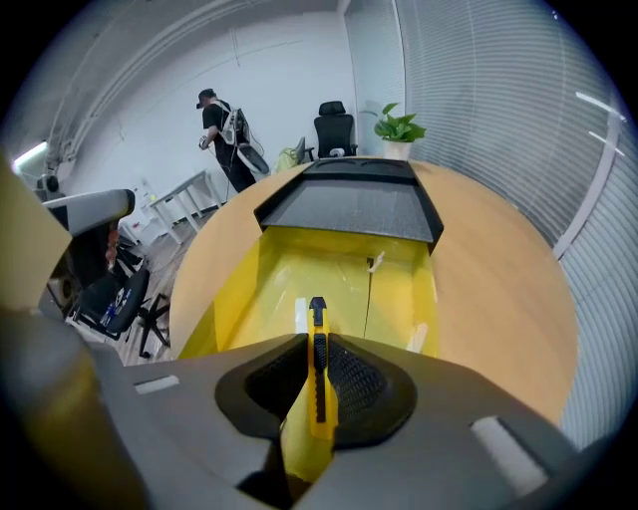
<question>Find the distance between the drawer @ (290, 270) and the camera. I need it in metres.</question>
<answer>0.202</answer>
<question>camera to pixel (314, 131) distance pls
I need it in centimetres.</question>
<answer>175.3</answer>
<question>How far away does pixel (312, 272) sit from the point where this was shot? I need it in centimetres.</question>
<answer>19.5</answer>
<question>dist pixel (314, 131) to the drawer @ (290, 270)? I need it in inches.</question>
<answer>92.6</answer>
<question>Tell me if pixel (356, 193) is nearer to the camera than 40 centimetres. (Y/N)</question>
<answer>Y</answer>
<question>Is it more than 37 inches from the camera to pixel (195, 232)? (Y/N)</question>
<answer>Y</answer>
